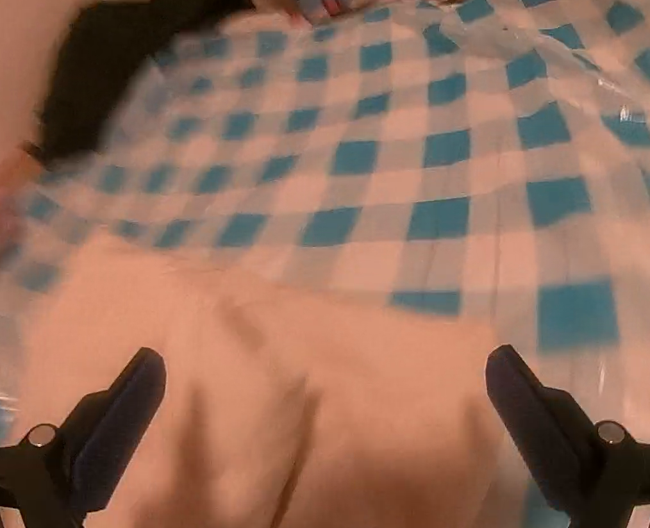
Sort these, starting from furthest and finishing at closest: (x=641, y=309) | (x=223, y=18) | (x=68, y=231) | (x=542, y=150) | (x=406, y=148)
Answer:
(x=223, y=18) → (x=68, y=231) → (x=406, y=148) → (x=542, y=150) → (x=641, y=309)

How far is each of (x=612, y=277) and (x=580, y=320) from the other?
0.133 feet

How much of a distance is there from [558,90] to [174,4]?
0.835 metres

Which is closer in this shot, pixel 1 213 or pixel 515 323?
pixel 515 323

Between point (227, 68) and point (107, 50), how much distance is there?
32.4 centimetres

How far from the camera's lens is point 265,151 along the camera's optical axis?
1.828 feet

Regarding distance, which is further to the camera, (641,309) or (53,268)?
(53,268)

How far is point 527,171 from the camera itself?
1.055ft

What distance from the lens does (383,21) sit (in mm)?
569

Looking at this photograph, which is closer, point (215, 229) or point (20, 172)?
point (215, 229)

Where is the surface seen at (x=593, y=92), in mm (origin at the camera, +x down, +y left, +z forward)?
(-181, -292, 325)

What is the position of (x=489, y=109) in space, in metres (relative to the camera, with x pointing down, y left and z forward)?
(-0.177, -0.191, 0.403)

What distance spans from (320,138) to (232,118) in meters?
0.193

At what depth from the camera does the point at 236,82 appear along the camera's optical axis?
0.647 m

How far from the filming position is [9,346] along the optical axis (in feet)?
1.285

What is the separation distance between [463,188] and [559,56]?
9.33 inches

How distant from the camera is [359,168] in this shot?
0.443m

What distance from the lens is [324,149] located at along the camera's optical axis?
495mm

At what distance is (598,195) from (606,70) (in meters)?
0.216

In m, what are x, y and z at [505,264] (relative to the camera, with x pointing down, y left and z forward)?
(0.002, -0.135, 0.275)

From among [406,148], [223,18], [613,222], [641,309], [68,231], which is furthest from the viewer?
[223,18]

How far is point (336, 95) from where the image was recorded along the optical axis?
1.860 feet

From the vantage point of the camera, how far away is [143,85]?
69.3 cm
